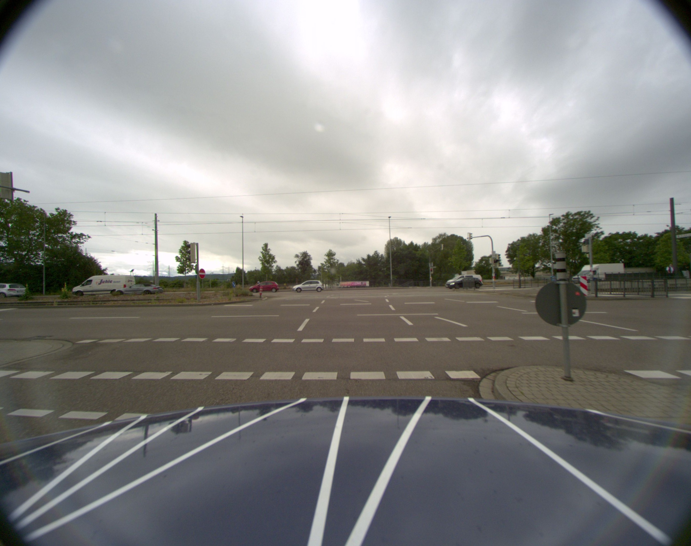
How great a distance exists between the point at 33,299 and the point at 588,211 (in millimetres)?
90099

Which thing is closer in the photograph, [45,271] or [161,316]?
[161,316]

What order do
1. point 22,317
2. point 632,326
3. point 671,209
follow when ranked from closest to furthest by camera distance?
point 632,326, point 22,317, point 671,209

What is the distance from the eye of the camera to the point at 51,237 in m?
36.2

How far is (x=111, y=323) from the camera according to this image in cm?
914

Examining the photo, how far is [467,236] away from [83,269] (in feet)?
186

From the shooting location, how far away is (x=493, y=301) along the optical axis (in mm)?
13930

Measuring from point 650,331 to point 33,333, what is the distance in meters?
18.3

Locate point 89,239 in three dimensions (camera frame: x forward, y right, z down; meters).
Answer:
(41.52, -44.06, -6.20)

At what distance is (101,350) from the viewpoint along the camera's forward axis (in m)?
5.72

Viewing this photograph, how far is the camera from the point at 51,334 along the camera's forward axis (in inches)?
300

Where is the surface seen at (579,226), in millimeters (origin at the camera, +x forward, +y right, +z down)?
(59718, 57281, -12129)

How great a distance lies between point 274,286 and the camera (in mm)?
33100

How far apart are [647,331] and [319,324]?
928 centimetres

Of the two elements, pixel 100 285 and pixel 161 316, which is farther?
pixel 100 285

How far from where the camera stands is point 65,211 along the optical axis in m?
38.7

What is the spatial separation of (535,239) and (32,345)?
277ft

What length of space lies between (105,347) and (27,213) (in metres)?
49.1

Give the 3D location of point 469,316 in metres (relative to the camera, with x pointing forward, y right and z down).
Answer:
(9.24, 4.69, 1.56)

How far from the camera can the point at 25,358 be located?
17.0 feet

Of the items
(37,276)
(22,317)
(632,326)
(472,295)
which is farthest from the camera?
(37,276)

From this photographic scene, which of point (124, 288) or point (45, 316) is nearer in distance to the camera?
point (45, 316)

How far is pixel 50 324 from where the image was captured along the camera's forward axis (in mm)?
9199
